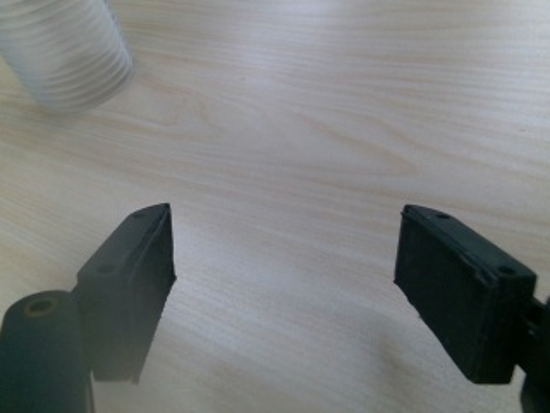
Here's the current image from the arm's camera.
What's the distance to pixel (x=396, y=143) from the camera position?
1: 17.6 cm 2: 115.0 cm 3: 32.9 cm 4: 61.5 cm
Answer: 1: 17.6 cm
I'd like the distance from the camera to pixel (x=248, y=315).
1: 13.5 cm 2: 22.0 cm 3: 8.3 cm 4: 35.8 cm
Answer: 1: 13.5 cm
Now determine: pixel (x=380, y=78) or pixel (x=153, y=351), which is farther from the camera?
1: pixel (x=380, y=78) 2: pixel (x=153, y=351)
Answer: 1: pixel (x=380, y=78)
For this photo, is pixel (x=117, y=336) or pixel (x=36, y=107) closer to the camera?
1: pixel (x=36, y=107) 2: pixel (x=117, y=336)
Answer: 2: pixel (x=117, y=336)
Depth reading at pixel (x=286, y=104)?
1: 42.8 cm 2: 20.1 cm
Answer: 2: 20.1 cm
Pixel (x=117, y=336) is how far from pixel (x=396, y=143)?
1: 5.0 cm 2: 7.1 cm 3: 10.3 cm 4: 14.7 cm
Answer: 4: 14.7 cm
